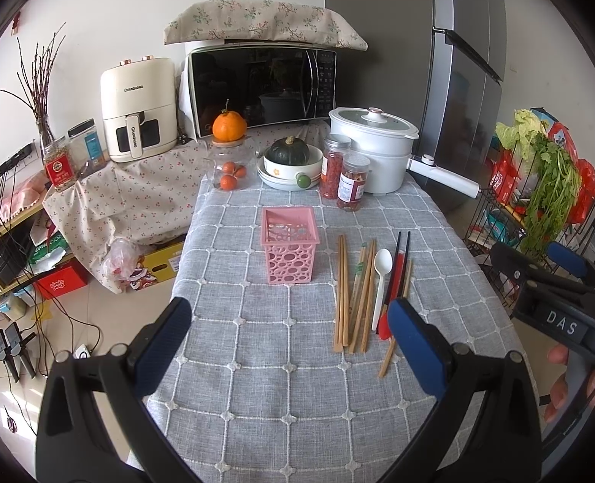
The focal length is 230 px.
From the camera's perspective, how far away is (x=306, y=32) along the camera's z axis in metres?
0.446

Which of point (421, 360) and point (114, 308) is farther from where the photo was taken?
point (114, 308)

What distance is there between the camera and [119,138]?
1.464 feet

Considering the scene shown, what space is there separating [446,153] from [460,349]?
80.9cm

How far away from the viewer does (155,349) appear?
0.227 ft

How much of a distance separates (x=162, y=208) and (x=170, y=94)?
342mm

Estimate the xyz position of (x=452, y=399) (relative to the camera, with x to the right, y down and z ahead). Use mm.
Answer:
(46, 47, 45)

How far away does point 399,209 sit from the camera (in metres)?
0.520

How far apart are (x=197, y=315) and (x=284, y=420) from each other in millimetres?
191

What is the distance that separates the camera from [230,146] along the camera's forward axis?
491mm

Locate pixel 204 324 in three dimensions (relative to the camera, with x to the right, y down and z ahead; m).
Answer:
(-0.131, 0.120, 0.301)

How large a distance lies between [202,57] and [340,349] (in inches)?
25.70

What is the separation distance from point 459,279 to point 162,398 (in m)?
0.516

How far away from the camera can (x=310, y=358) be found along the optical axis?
0.902 feet

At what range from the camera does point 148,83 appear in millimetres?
404

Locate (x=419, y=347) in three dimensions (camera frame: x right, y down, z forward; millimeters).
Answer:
(49, 42, 77)

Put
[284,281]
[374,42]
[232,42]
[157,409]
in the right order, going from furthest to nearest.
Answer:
[374,42] → [232,42] → [284,281] → [157,409]

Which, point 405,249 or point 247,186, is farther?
point 247,186

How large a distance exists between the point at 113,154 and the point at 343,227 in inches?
25.37

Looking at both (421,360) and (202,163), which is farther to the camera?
(202,163)

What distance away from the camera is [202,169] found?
63.1 cm

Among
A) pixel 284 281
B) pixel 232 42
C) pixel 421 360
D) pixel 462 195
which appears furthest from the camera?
pixel 462 195

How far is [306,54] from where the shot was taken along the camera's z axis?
51.0 centimetres
